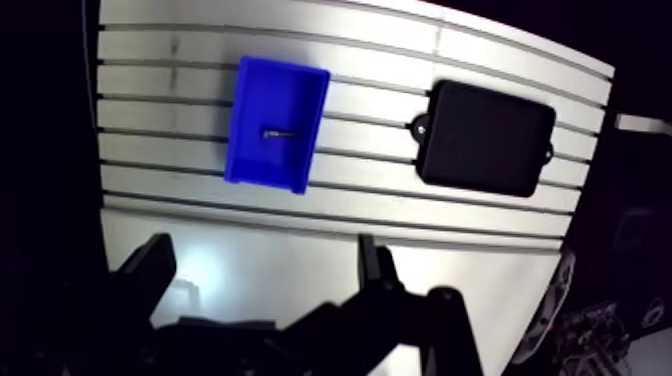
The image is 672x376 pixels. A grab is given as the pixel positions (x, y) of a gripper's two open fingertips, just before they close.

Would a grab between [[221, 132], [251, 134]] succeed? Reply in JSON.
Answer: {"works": true}

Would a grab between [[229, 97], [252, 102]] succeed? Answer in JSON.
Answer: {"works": true}

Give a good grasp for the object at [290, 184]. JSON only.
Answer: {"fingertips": [[301, 131], [324, 135]]}

